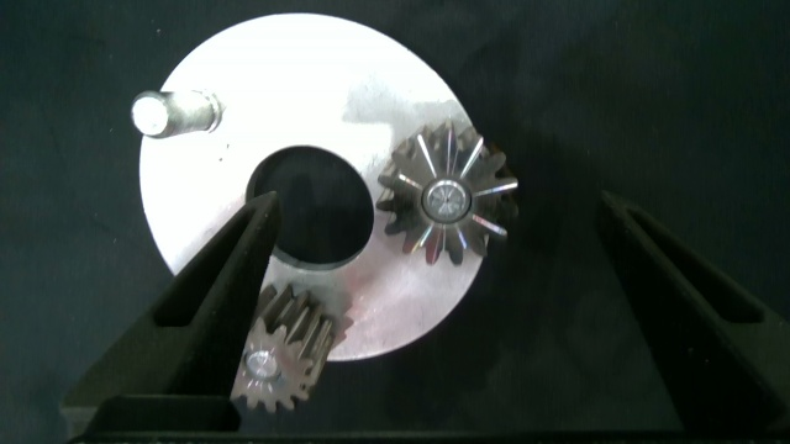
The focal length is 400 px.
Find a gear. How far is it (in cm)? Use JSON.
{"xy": [442, 196], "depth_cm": 11.3}
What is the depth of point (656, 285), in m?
0.091
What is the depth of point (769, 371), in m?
0.066
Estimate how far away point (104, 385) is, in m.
0.063
